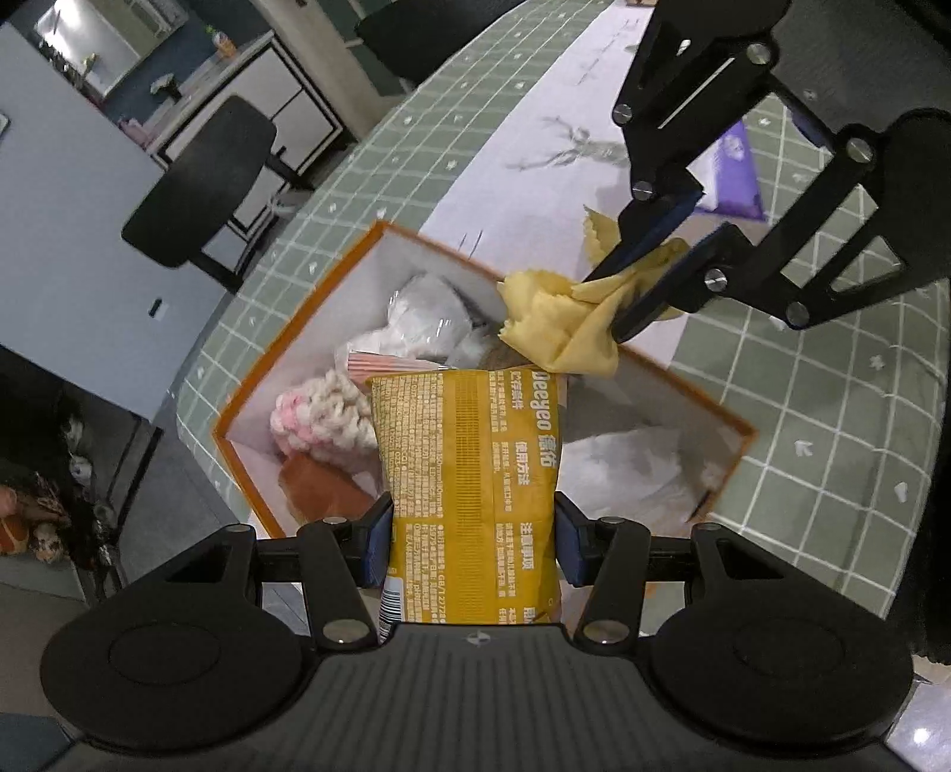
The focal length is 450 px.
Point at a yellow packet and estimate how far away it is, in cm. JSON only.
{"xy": [470, 446], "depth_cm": 13.4}
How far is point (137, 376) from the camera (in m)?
1.47
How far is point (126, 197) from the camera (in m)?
1.12
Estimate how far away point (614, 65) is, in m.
0.47
